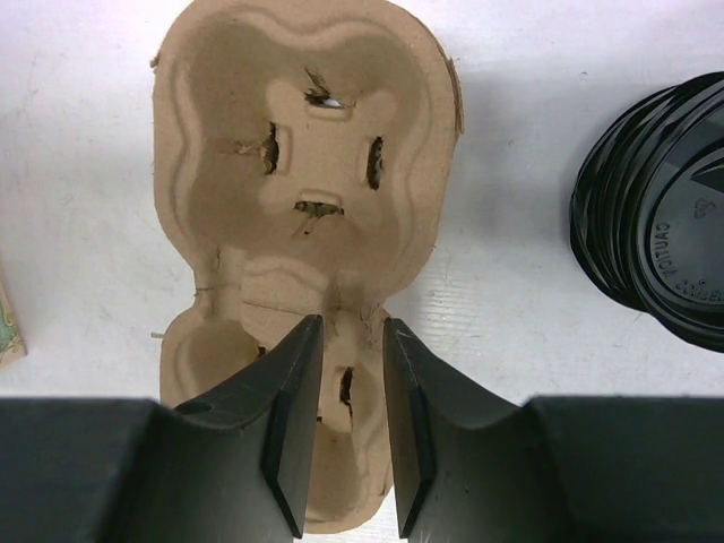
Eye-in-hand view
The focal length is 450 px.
1. Would you need to slide right to line up with the brown pulp cup carrier located at (308, 115)?
nope
2. Teleop check — nudging the hand 6 inches forward, would it still be short of the brown pulp cup carrier located at (308, 115)?
nope
